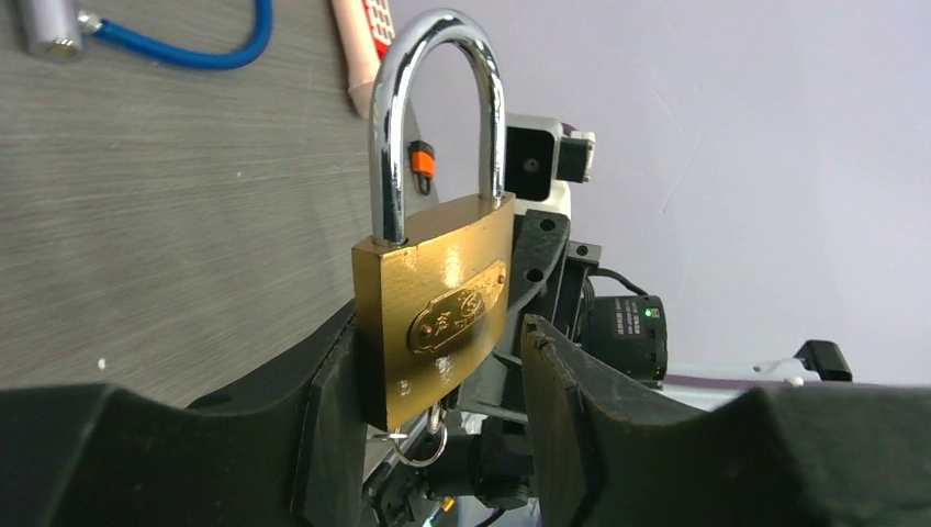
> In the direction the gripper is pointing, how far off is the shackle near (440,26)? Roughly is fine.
3 cm
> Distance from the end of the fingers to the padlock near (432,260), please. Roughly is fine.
4 cm
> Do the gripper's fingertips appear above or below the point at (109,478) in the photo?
above
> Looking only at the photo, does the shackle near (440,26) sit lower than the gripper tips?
no
